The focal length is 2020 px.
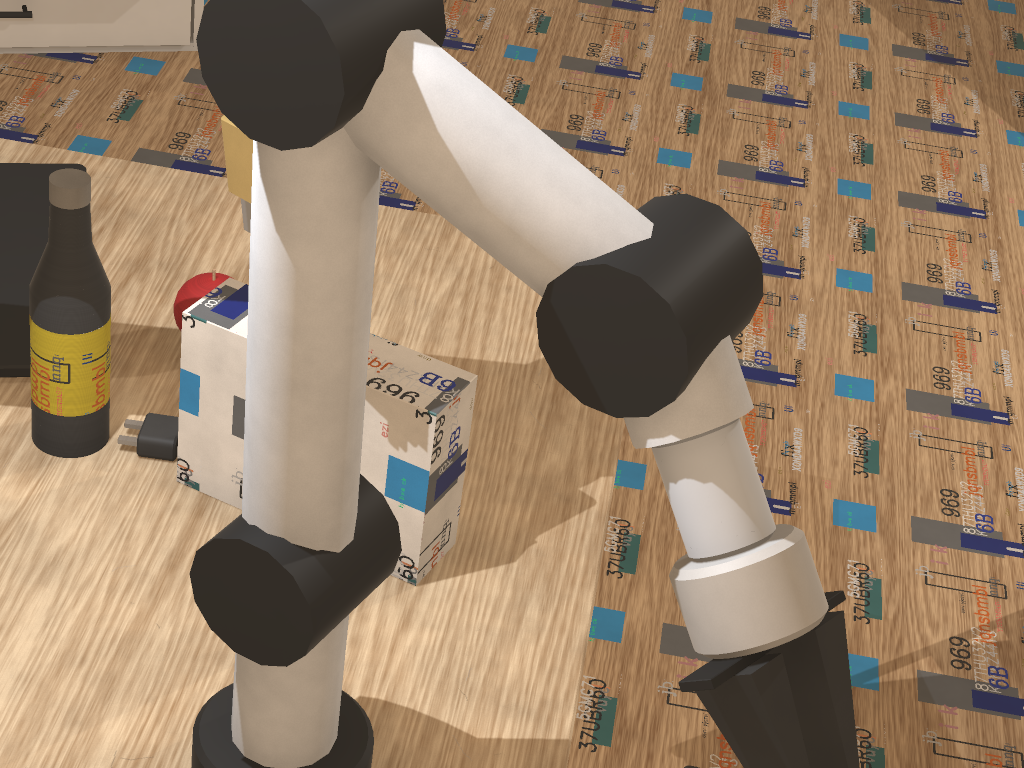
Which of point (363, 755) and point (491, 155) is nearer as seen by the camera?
point (491, 155)

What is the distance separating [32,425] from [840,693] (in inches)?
29.00

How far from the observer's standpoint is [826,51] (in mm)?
3871

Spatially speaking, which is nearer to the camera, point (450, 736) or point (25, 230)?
point (450, 736)

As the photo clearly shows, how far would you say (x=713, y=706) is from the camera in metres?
1.085

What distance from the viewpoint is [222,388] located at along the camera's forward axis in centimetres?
149.4

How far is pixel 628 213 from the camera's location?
3.467ft

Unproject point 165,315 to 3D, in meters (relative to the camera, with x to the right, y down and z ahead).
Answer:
(-0.300, -0.059, 1.753)

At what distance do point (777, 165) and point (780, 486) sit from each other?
36.42 inches

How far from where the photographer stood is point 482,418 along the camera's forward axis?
168.3cm

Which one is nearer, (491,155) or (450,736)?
(491,155)

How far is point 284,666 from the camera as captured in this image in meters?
1.203

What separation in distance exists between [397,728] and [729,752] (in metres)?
0.960

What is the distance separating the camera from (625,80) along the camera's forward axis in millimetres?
3658

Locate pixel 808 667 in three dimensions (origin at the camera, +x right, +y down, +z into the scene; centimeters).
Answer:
(16.2, 15.5, 110.9)

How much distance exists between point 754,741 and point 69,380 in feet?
2.216

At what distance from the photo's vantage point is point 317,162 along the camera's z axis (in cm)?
104.1
